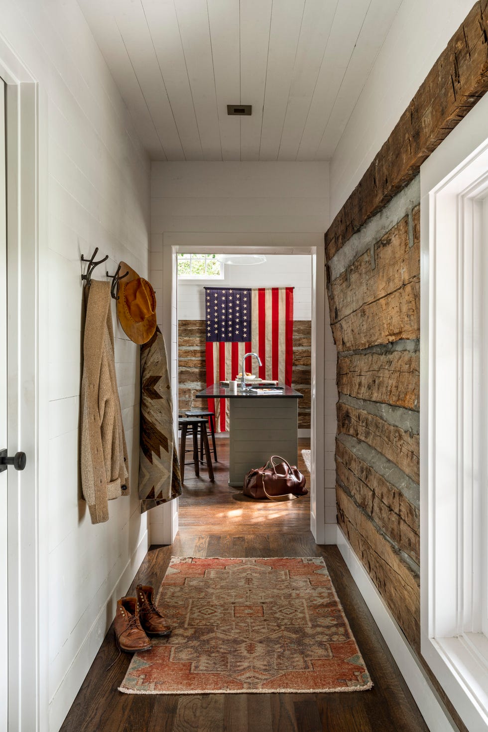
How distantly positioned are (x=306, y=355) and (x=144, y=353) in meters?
5.16

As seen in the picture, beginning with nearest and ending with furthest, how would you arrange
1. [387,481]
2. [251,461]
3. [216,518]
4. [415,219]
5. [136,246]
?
[415,219] → [387,481] → [136,246] → [216,518] → [251,461]

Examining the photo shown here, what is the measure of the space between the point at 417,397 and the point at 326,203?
2188mm

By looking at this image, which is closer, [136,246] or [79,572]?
[79,572]

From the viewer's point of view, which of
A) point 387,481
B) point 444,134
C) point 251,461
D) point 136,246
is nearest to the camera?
point 444,134

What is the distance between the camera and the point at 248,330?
8.08 meters

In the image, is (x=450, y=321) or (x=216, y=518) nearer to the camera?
(x=450, y=321)

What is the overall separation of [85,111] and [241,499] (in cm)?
344

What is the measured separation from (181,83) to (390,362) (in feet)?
5.67

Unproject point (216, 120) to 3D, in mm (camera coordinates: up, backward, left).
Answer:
(1413, -3021, 159)

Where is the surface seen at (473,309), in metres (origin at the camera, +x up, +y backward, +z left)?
(0.17, -1.61, -0.71)

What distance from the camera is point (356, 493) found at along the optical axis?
2881 millimetres

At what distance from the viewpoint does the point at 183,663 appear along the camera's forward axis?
213 centimetres

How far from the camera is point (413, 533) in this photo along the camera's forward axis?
1.86m

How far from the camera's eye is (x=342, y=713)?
182cm

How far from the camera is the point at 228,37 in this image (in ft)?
7.30

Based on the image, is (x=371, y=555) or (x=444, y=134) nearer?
(x=444, y=134)

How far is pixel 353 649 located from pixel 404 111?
2156 millimetres

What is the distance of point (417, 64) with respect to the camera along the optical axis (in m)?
1.82

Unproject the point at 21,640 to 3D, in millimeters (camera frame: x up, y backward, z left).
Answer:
(-812, -1557, 661)

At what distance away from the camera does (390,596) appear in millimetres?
2176

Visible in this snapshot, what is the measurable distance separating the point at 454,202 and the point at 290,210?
6.92ft

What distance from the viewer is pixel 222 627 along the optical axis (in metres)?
2.42
